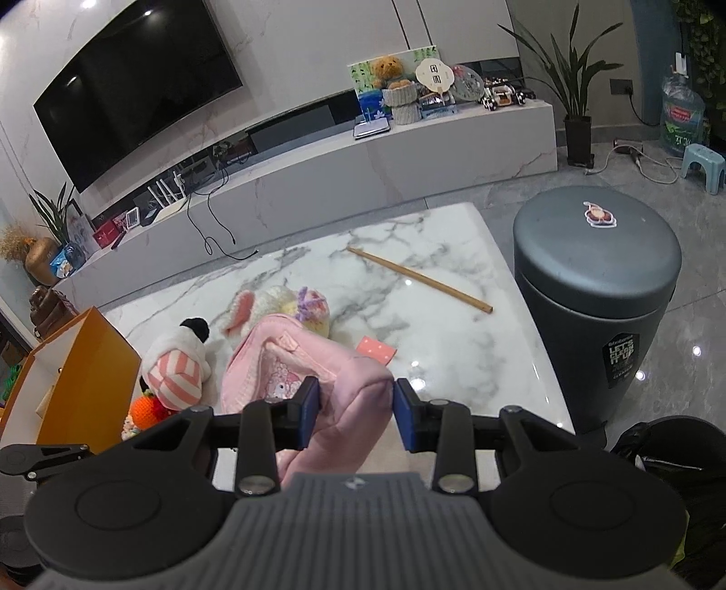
(1) How far is the spot at (301,280) from where the picture was taken (centimetres)? Just the number.
Solution: 44.5
(2) I want to know how far the spot at (153,50) is from the camera. (in centimetres) Just the number.
Solution: 95.4
(3) So how far is the spot at (249,440) from the spot at (301,280) (centimetres)? Just the number.
Solution: 38.0
(4) What distance is there between the spot at (153,50) and the spot at (517,51) (centimetres)? Just the number.
Solution: 160.1
(5) I want to know how far the spot at (383,64) is from the camera. (in centimetres) Just the number.
Solution: 110.1
